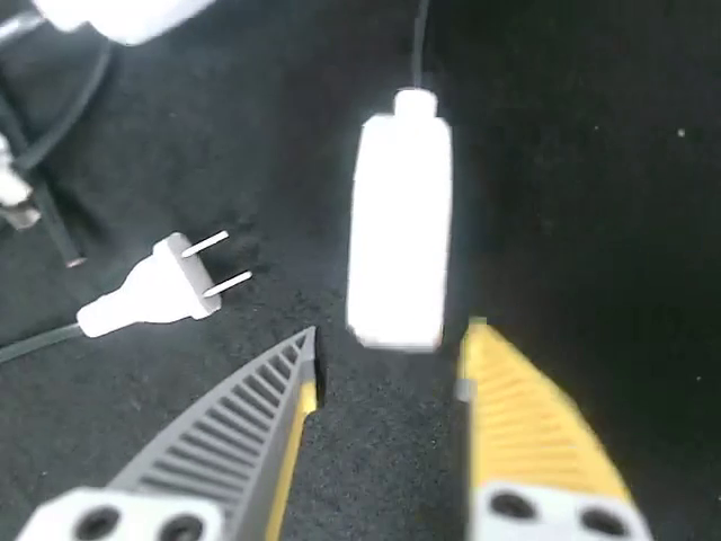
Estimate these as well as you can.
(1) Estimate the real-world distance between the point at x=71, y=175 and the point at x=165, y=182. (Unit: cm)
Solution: 2.7 centimetres
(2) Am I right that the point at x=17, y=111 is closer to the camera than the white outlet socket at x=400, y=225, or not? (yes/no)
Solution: no
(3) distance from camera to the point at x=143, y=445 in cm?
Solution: 16.8 centimetres
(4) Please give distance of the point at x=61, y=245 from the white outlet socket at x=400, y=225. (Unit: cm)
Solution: 10.0 centimetres
